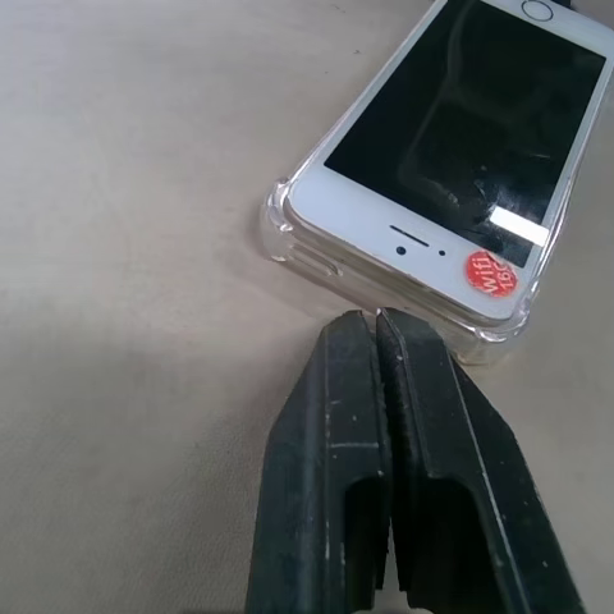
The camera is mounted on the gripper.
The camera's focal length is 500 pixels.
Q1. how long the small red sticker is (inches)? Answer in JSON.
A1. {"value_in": 0.4}

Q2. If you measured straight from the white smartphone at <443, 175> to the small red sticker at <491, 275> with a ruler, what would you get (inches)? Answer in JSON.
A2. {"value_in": 1.1}

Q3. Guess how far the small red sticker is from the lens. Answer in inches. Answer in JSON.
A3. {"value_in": 4.1}

